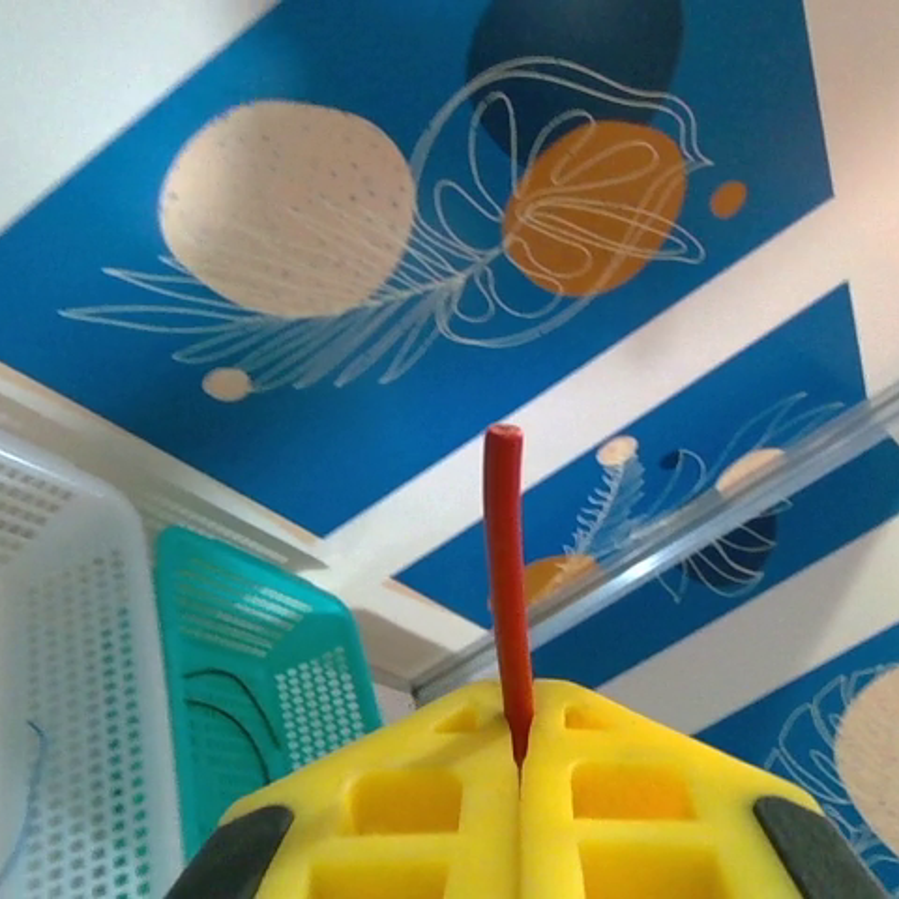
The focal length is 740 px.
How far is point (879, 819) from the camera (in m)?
0.800
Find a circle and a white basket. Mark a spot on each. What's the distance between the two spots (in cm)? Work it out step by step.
Circle: at (287, 197), depth ≈ 50.2 cm
White basket: at (42, 738), depth ≈ 48.8 cm
Difference across the image ≈ 40.0 cm
Depth difference = 50.2 - 48.8 = 1.4 cm
Total distance = √(difference across the image² + depth difference²) = √(40.0² + 1.4²) = 40.0 cm
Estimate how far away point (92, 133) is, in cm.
43.2
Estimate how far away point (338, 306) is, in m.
0.582
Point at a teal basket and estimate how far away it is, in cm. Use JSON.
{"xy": [270, 682], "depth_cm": 76.1}
